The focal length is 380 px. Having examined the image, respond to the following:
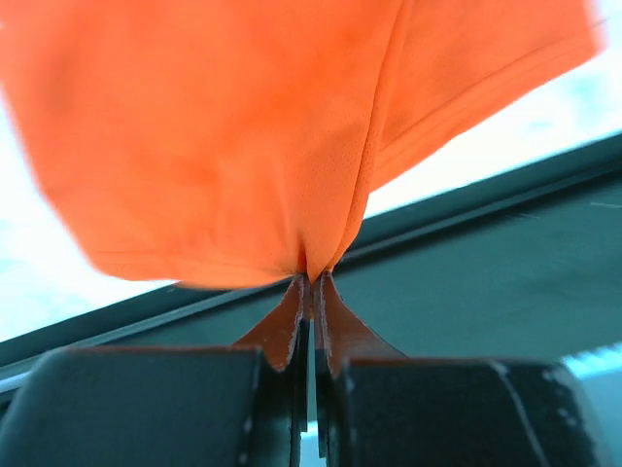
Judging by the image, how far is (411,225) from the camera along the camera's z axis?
22.1 centimetres

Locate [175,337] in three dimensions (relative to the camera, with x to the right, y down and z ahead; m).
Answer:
(-0.096, 0.070, 0.260)

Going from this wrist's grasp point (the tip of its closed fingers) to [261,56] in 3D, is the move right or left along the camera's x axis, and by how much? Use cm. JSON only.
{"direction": "left", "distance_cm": 2.4}

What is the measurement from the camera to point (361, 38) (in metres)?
0.169

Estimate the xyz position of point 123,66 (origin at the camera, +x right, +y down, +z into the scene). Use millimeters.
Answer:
(-93, -82, 183)

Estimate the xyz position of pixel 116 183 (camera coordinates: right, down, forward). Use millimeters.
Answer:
(-110, -29, 208)

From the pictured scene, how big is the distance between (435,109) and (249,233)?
0.114 metres

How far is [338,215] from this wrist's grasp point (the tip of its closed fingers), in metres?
0.030

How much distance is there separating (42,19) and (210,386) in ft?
0.706

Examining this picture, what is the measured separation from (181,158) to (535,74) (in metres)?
0.181

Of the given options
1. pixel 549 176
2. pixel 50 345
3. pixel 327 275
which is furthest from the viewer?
pixel 50 345

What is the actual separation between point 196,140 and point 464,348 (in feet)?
0.694

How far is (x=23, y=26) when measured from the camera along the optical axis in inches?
6.89

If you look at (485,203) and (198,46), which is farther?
(485,203)

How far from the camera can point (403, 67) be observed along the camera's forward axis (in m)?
0.174

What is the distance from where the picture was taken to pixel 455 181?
0.208 m

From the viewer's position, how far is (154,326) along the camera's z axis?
26.1 centimetres

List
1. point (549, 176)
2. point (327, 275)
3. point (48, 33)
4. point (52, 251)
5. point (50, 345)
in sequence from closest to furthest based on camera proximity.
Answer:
point (327, 275) → point (48, 33) → point (549, 176) → point (52, 251) → point (50, 345)

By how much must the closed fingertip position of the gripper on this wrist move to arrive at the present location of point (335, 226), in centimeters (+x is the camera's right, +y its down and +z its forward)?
(1.0, -2.2, 0.7)

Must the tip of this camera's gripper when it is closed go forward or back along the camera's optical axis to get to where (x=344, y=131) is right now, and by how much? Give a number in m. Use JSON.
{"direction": "forward", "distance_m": 0.025}

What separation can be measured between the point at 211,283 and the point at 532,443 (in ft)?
0.742

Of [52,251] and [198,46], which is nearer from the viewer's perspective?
[198,46]

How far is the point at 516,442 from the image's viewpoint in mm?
29

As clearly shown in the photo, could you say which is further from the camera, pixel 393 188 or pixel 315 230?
pixel 393 188

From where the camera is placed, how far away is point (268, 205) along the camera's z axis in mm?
190

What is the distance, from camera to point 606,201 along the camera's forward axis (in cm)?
20.9

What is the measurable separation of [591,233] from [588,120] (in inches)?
2.58
